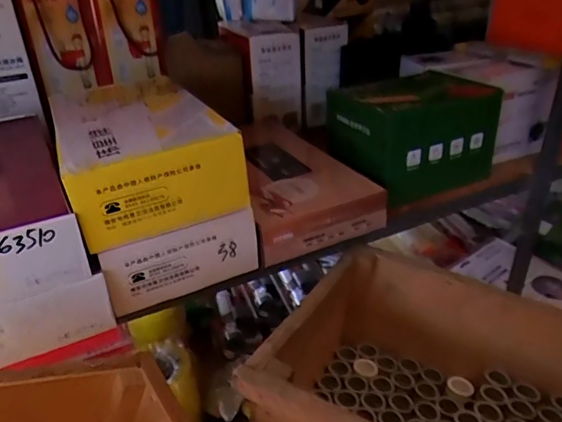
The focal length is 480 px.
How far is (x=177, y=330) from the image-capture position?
3.251 feet

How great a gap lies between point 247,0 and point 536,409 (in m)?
0.936

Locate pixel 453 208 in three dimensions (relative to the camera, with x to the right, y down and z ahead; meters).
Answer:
(0.266, -0.004, 0.738)

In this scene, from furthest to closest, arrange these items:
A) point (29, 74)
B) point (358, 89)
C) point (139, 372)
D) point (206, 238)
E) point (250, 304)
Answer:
point (250, 304) → point (29, 74) → point (358, 89) → point (206, 238) → point (139, 372)

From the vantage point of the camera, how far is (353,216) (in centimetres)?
61.4

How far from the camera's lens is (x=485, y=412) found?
55.6 centimetres

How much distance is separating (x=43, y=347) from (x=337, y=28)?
32.55 inches

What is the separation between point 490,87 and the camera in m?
0.739

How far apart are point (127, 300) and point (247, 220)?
0.157 metres

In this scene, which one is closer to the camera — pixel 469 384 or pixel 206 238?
pixel 206 238

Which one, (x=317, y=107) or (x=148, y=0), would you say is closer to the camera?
(x=148, y=0)

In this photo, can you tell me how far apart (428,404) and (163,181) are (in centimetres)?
43.6

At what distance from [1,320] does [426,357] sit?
525 millimetres

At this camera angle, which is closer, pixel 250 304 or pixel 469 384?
pixel 469 384

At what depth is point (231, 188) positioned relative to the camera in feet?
1.677

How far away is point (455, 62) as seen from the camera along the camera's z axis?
34.05 inches

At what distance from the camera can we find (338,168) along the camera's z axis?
72.3 centimetres

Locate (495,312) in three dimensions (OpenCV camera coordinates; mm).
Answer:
(267, 125, 593)

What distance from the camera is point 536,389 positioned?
594mm

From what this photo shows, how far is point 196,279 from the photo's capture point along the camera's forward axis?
0.549m

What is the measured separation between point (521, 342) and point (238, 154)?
418 mm

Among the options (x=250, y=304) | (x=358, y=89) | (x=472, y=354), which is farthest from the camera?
(x=250, y=304)

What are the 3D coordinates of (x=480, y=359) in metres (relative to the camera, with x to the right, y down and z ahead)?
(0.265, 0.197, 0.633)
